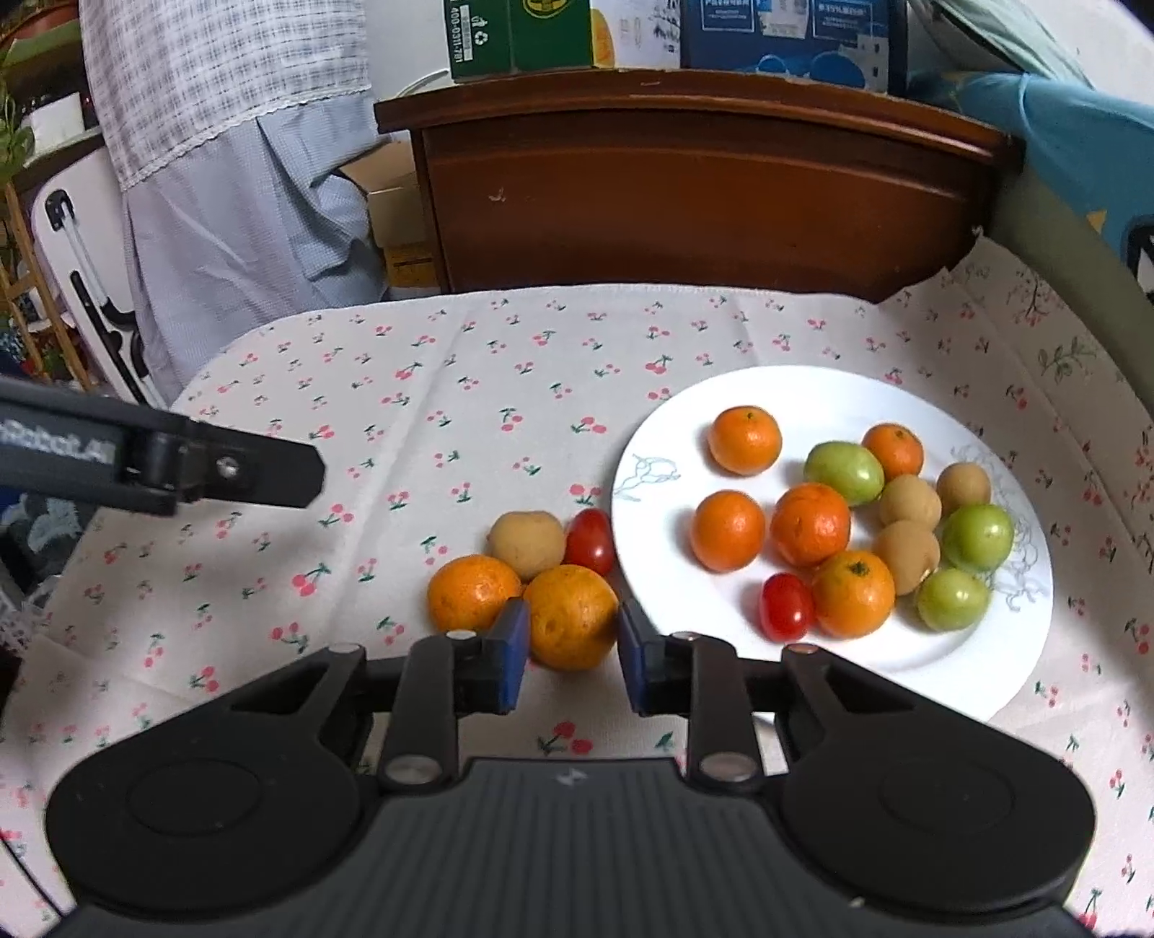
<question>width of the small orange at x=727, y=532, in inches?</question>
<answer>approx. 1.1 in</answer>
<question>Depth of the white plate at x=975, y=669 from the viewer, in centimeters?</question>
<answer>approx. 14.5 cm</answer>
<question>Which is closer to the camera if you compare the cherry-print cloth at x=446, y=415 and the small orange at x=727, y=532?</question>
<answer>the small orange</answer>
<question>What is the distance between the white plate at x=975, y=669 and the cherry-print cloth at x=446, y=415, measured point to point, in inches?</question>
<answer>approx. 10.8 in</answer>
